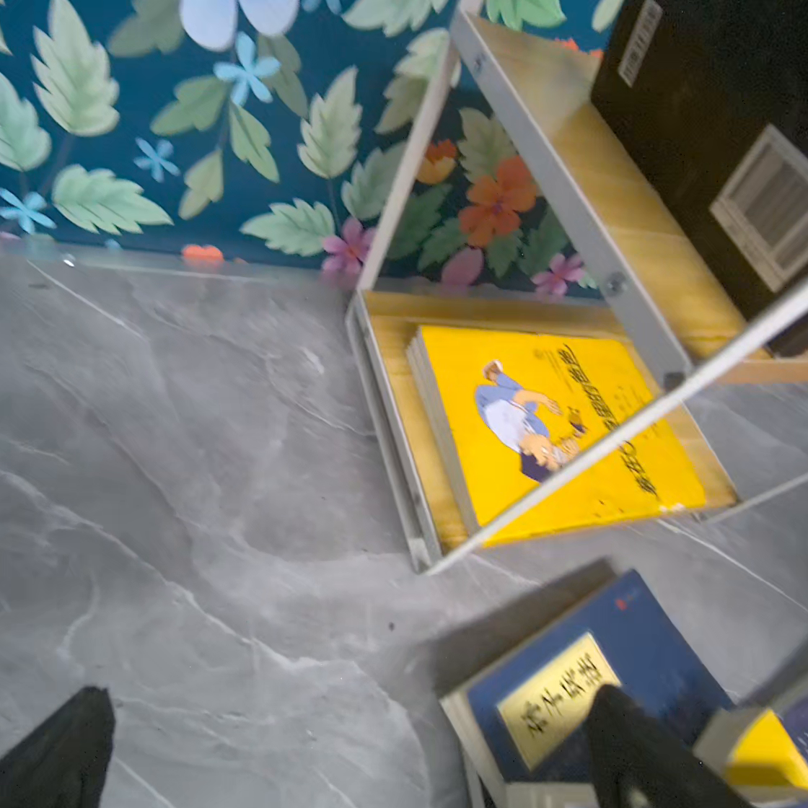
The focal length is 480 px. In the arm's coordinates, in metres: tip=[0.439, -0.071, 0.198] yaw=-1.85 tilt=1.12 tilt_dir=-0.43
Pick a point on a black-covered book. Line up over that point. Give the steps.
Black-covered book: at (786, 112)
Where the gripper would land: (237, 777)
Offset right in the image ≈ 0.114 m
Offset up in the image ≈ 0.143 m
Image right, in the arm's axes = (cos(yaw), sin(yaw)) = (cos(-1.85), sin(-1.85)) = (-0.276, -0.961)
Image up, in the arm's axes = (-sin(yaw), cos(yaw)) = (0.961, -0.276)
Move = offset right * image right + offset up * image up = 0.114 * (-0.276, -0.961) + 0.143 * (0.961, -0.276) = (0.106, -0.149) m
Goal = tip + move = (0.439, -0.071) + (0.106, -0.149) = (0.545, -0.220) m
Distance to move = sqrt(0.106^2 + (-0.149)^2) = 0.183 m
Lined up already (within 0.02 m)? 0.183 >= 0.02, so no
